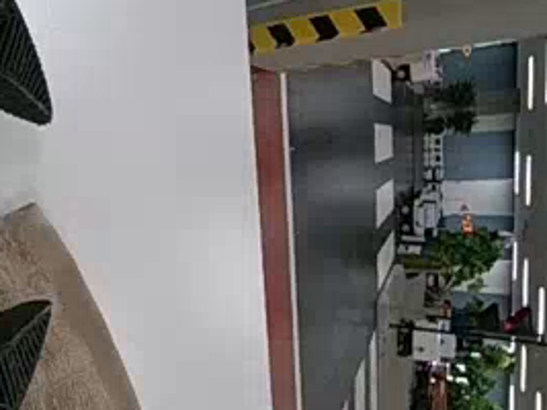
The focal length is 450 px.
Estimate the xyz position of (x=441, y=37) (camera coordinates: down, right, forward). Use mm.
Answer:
(-771, 765, 2160)

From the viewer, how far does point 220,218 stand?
0.369 metres

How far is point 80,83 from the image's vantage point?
22.9 cm

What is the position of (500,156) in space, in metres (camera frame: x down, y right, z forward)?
(-1.233, 5.773, 12.170)

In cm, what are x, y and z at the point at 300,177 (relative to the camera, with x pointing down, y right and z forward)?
(-20.0, 18.1, 327.4)

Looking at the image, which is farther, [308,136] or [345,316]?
[345,316]

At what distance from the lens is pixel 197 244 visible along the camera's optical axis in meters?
0.338

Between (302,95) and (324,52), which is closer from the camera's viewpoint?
(324,52)

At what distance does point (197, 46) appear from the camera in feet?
1.106

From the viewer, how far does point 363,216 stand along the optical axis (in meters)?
5.500

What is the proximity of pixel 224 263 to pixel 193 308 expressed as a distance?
0.056 metres

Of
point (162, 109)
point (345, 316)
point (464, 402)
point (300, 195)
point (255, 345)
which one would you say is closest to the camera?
point (162, 109)

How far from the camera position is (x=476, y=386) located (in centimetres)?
1053.1

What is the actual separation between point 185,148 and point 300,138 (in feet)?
9.839

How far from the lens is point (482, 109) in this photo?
12185mm

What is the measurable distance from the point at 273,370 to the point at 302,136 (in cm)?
165.4

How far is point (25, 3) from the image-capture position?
19.7 centimetres

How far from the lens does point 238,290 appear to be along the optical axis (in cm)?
40.2

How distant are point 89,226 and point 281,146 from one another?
273.7cm

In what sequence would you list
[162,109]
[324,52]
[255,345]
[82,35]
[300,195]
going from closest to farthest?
[82,35]
[162,109]
[255,345]
[324,52]
[300,195]

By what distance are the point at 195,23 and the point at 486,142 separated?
13204 mm

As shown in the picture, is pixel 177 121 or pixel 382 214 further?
pixel 382 214

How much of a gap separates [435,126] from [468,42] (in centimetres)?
1091.1
